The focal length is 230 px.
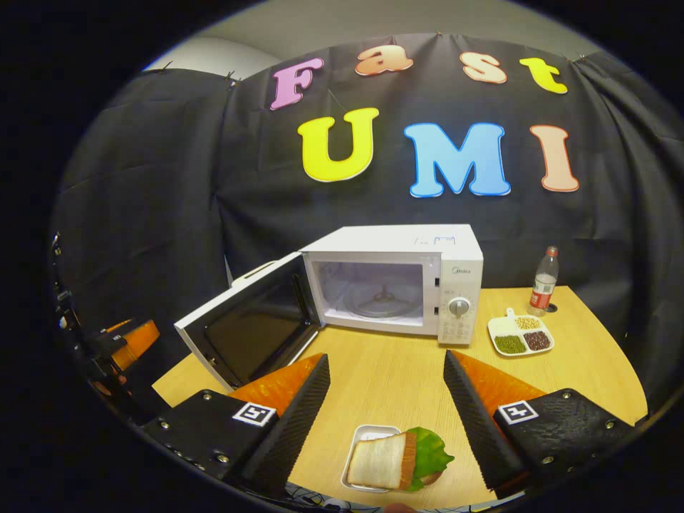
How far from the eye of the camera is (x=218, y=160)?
38.11 inches

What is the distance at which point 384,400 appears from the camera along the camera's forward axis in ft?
1.096

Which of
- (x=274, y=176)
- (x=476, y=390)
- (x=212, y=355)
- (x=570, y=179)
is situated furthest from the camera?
(x=274, y=176)

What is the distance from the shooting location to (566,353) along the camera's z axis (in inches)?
11.01

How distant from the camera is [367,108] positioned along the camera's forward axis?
672 millimetres

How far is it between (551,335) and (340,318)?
1.815 ft

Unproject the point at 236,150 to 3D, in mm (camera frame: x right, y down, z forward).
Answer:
(-533, -562, 905)

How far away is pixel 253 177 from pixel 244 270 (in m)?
0.512

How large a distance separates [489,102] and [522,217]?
50.3 cm

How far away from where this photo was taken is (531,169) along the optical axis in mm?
523

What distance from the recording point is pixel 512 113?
0.480 m

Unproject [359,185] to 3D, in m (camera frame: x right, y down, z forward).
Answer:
(0.054, -0.284, 0.771)

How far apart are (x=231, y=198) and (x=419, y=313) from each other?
995 millimetres

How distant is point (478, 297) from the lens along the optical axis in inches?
14.91

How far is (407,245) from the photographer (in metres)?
0.492

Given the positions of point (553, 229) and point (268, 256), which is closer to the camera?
point (553, 229)

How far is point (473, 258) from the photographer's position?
36.5cm

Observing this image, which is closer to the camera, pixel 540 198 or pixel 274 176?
pixel 540 198

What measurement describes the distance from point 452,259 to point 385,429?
35.9 cm

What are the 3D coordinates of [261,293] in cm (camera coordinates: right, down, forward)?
(-15.9, 8.0, 42.3)

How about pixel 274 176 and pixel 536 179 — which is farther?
pixel 274 176

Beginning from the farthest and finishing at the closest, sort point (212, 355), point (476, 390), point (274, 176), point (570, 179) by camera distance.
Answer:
point (274, 176)
point (570, 179)
point (212, 355)
point (476, 390)

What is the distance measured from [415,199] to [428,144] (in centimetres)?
22.7
